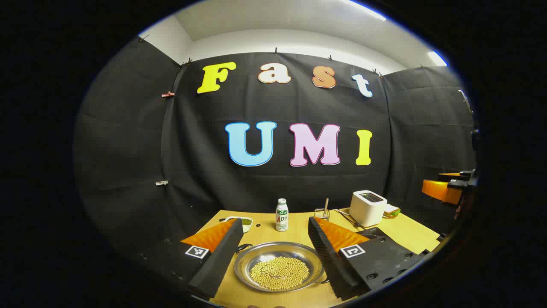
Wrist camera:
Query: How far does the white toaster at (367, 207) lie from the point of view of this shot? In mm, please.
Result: 496 millimetres.
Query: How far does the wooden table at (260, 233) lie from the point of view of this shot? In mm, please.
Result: 568 millimetres.
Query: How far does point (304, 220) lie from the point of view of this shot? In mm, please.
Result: 685 millimetres.
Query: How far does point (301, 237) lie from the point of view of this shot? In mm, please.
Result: 527 millimetres.
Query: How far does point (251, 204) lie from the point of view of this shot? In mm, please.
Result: 867 millimetres.
